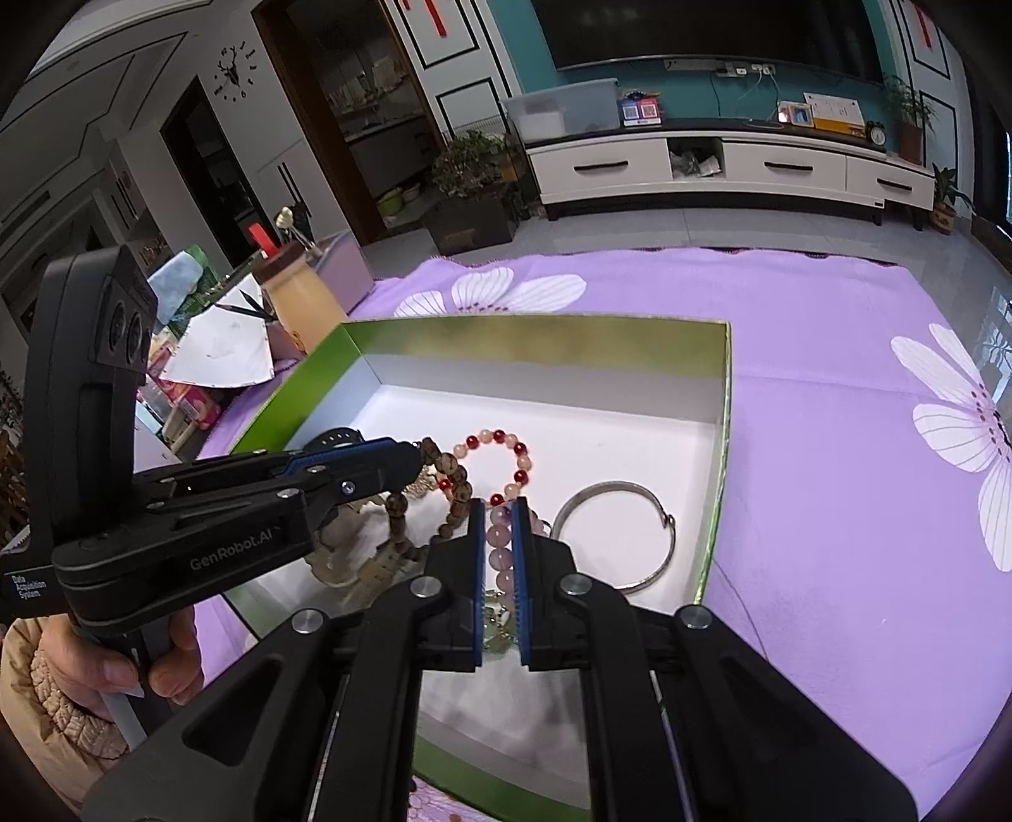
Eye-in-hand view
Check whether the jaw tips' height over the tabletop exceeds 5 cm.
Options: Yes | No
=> Yes
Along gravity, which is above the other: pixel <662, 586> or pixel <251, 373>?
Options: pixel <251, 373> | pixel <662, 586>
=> pixel <251, 373>
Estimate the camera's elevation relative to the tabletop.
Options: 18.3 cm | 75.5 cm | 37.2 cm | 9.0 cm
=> 18.3 cm
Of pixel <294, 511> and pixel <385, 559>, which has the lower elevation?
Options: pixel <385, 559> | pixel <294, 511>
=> pixel <385, 559>
